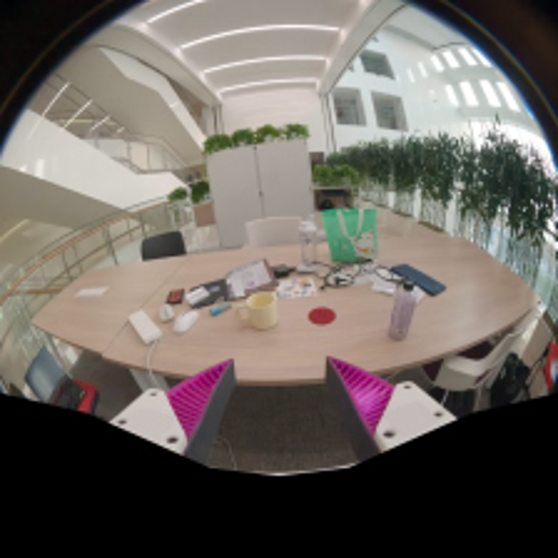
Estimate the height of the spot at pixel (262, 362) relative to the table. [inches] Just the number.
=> 0.0
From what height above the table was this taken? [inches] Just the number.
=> 17.4
